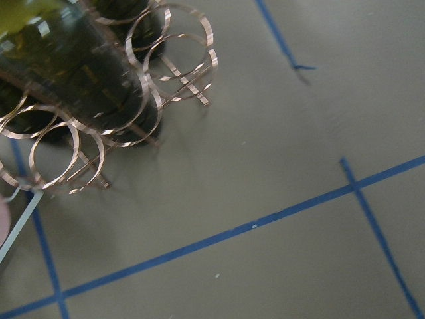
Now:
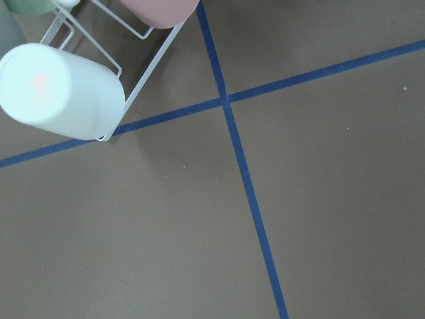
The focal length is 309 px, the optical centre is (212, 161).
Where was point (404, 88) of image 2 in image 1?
[217, 275]
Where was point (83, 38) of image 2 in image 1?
out of view
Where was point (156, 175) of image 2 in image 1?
out of view
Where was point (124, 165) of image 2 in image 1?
out of view
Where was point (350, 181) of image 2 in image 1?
out of view
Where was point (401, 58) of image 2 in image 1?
[212, 247]
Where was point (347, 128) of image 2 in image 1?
[170, 317]
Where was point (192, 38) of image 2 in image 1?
[29, 239]
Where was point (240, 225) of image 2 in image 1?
out of view
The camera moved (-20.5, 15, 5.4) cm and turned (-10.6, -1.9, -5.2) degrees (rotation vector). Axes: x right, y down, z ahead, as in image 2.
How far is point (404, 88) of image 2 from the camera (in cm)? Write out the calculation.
Same point in image 1: (217, 275)
Lens distortion: small
With the camera's turn undone = (217, 275) rotated by (10.6, 1.9, 5.2) degrees = (219, 214)
Parallax in x = 219 − 404 = -185 px
Pixels from centre = 219 − 212 = 7 px
Depth = (focal length × move right − pixels from centre × move ahead) ÷ parallax = (309 × (-20.5) − 7 × 5.4) ÷ (-185) = (-6334.5 − 37.8) ÷ (-185) = -6372.3 ÷ (-185) = 34.4 cm
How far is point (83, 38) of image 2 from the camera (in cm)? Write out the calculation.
Same point in image 1: out of view, so can't triangulate
Estimated depth ≈ 37.3 cm
